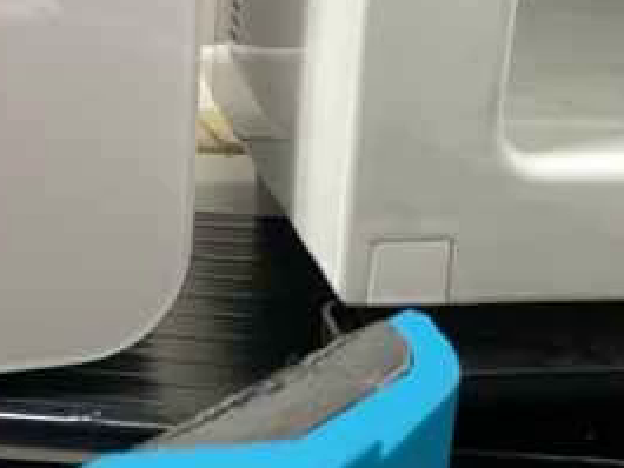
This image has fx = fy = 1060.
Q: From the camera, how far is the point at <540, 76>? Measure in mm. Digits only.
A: 350
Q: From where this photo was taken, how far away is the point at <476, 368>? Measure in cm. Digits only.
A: 25.1
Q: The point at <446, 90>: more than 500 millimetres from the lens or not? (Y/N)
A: N.
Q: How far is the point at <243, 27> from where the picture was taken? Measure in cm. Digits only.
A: 32.0
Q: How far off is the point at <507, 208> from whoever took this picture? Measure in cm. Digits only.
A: 24.8
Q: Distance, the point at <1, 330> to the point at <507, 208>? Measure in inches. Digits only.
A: 5.1
